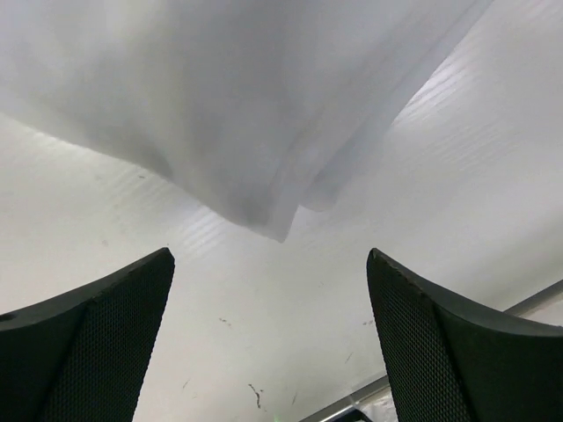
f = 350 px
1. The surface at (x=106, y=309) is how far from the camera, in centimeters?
roughly 9.2 centimeters
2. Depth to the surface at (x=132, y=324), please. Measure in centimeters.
roughly 10.8 centimeters
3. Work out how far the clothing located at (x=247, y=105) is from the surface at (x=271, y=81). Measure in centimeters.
roughly 1.7 centimeters
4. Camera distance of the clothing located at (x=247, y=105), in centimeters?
roughly 17.2 centimeters
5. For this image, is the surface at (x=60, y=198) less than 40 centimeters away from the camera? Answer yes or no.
yes
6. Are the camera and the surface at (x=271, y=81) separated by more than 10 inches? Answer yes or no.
no
